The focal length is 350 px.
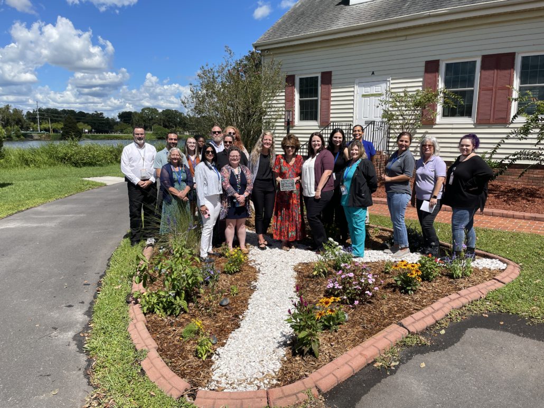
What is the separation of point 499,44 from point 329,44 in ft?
17.1

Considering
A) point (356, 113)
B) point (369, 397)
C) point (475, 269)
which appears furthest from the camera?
point (356, 113)

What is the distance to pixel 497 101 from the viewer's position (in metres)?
9.80

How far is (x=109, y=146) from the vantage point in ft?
70.1

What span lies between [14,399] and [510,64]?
39.5ft

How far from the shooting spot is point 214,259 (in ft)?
16.6

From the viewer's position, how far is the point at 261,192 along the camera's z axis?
17.9 feet

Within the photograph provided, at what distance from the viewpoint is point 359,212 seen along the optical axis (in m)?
5.05

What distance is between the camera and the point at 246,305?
392 centimetres

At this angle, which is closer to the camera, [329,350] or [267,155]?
[329,350]

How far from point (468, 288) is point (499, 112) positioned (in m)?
7.86

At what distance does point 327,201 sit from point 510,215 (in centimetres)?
473

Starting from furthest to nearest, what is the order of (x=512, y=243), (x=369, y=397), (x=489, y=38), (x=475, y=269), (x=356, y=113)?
(x=356, y=113)
(x=489, y=38)
(x=512, y=243)
(x=475, y=269)
(x=369, y=397)

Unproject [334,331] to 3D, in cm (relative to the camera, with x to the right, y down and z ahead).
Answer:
(58, 120, 329)

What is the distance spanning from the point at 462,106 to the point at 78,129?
3130 centimetres

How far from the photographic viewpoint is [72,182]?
42.9ft

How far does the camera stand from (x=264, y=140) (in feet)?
17.3

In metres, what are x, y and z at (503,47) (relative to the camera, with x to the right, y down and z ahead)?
(6.32, -4.27, 9.56)

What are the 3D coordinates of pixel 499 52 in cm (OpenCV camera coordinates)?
(626, -417, 963)

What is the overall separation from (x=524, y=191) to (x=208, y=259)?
330 inches

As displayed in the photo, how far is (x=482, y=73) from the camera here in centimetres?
989

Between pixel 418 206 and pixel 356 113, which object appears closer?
pixel 418 206

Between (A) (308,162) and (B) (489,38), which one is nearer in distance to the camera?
(A) (308,162)
